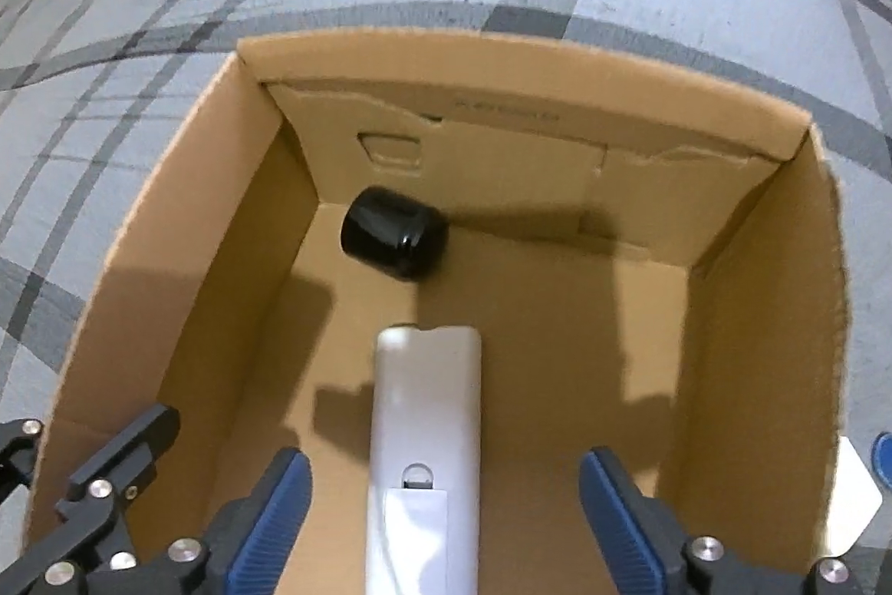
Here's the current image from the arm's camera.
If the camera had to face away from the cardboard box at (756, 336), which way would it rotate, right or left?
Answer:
left
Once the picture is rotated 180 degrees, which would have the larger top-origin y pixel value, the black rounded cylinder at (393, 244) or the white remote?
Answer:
the black rounded cylinder
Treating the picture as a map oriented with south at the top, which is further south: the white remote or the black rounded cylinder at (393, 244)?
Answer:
the black rounded cylinder
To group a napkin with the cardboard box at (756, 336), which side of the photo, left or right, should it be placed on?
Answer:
right
